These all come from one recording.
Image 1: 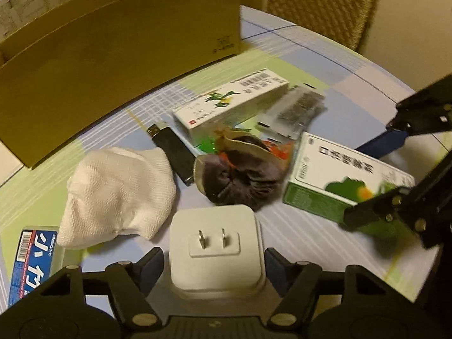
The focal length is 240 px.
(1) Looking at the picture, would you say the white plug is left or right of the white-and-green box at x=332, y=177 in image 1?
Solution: Left.
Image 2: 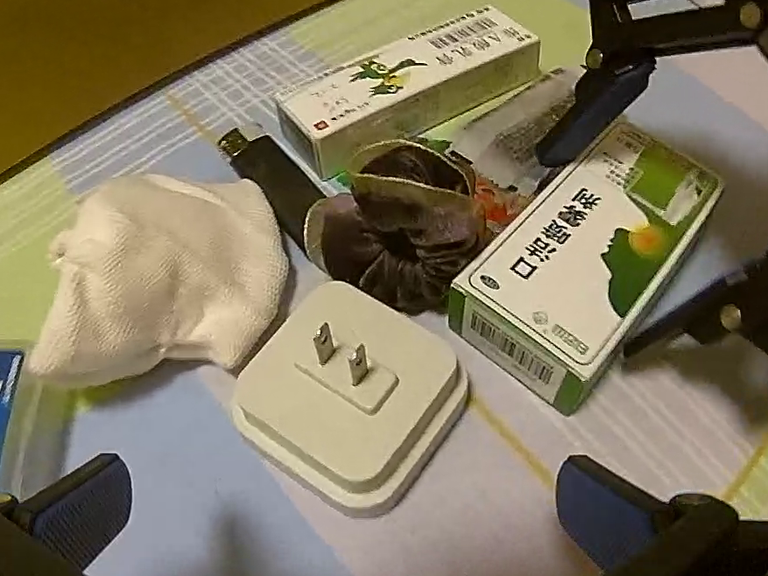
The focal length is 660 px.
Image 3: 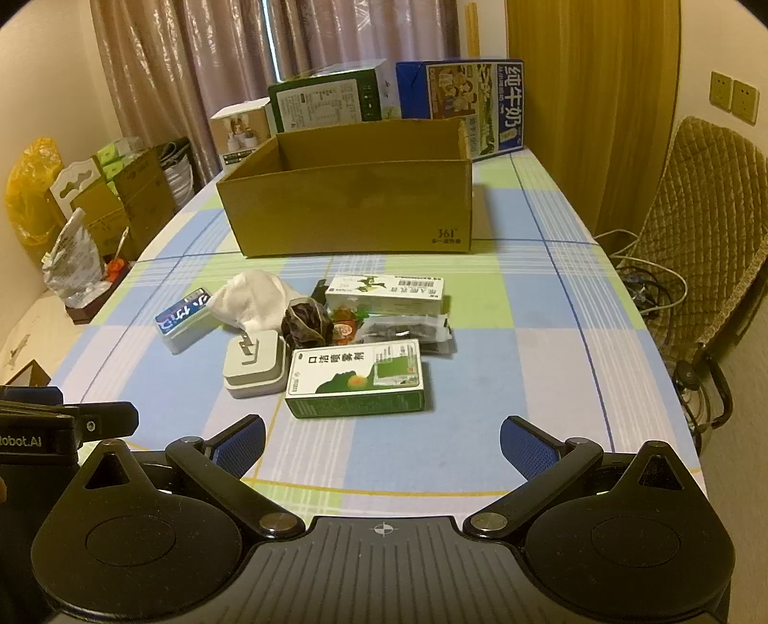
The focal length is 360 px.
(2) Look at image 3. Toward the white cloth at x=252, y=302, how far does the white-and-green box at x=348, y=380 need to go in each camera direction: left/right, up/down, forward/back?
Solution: 11.4 centimetres to the left / 7.3 centimetres up / 7.8 centimetres forward.
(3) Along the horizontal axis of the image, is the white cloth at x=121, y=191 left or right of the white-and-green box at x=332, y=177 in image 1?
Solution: Left.
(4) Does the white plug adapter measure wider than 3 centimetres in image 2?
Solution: Yes.
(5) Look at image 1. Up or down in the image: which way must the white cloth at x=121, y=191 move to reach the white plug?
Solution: Down.
